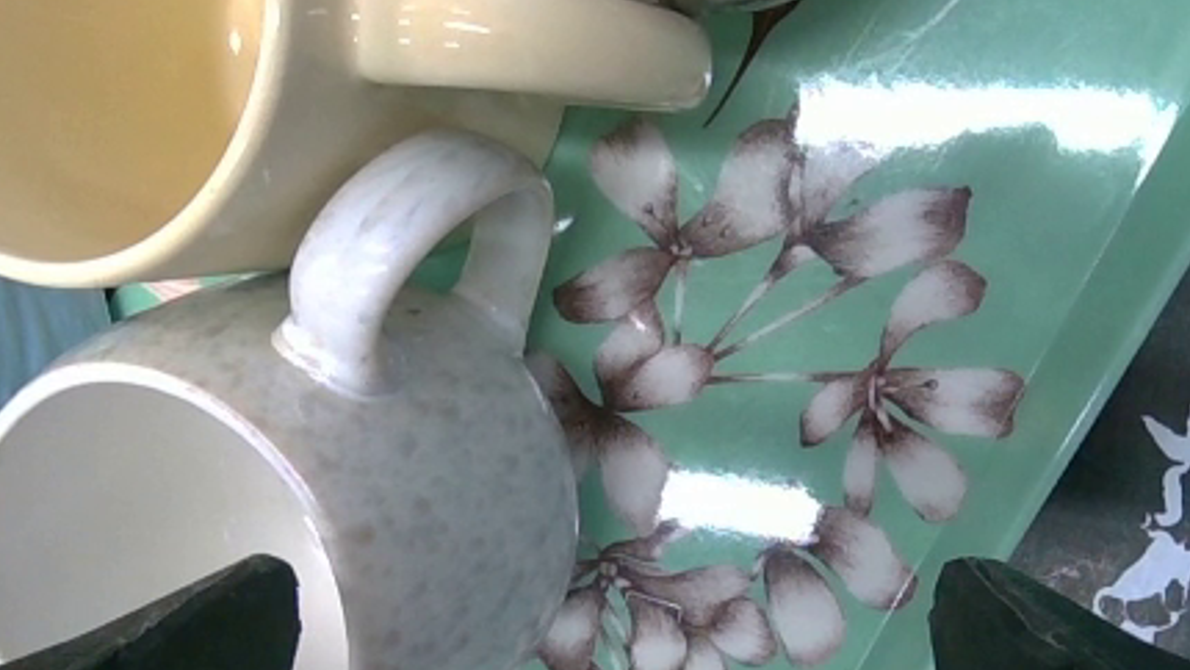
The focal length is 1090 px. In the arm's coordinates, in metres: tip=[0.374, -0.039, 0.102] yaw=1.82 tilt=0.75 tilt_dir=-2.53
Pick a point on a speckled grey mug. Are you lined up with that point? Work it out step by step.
Speckled grey mug: at (341, 530)
Spot straight below the gripper: (745, 461)
Error right in the picture ≈ -0.039 m
Error up in the picture ≈ 0.005 m (as if seen from straight overhead; perspective puts the point's pixel below the landing spot)
Picture right, in the arm's axes = (cos(yaw), sin(yaw)) = (cos(1.82), sin(1.82)) = (-0.247, 0.969)
Picture up, in the arm's axes = (-sin(yaw), cos(yaw)) = (-0.969, -0.247)
Move = error right × picture right + error up × picture up = -0.039 × (-0.247, 0.969) + 0.005 × (-0.969, -0.247) = (0.005, -0.039) m
Goal = tip + move = (0.374, -0.039) + (0.005, -0.039) = (0.379, -0.078) m
Length of the move = √(0.005² + (-0.039)²) = 0.039 m
Lined up (within 0.02 m)? 0.039 ≥ 0.02, so no
